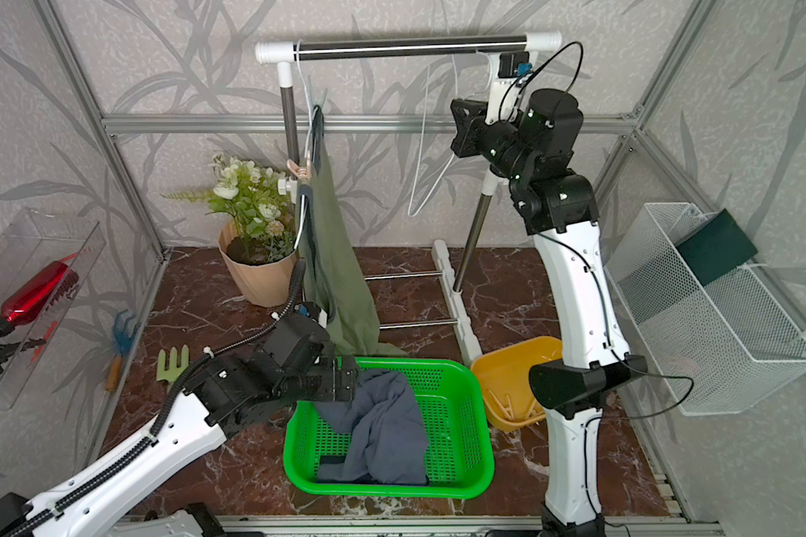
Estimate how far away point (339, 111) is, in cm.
96.2
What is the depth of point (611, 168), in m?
1.04
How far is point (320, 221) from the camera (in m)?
0.77
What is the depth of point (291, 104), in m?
0.67
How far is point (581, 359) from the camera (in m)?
0.53
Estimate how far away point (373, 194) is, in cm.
114.0
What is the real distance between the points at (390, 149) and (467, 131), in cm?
44.1
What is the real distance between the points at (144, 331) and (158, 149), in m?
0.44
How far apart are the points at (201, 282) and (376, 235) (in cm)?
50.2
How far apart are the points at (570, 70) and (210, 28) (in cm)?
73.2
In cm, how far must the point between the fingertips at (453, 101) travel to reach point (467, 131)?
11.0
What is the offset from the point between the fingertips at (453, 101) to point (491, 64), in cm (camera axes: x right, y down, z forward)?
2.6, -0.4, -10.8
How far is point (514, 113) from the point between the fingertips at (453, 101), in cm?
13.0
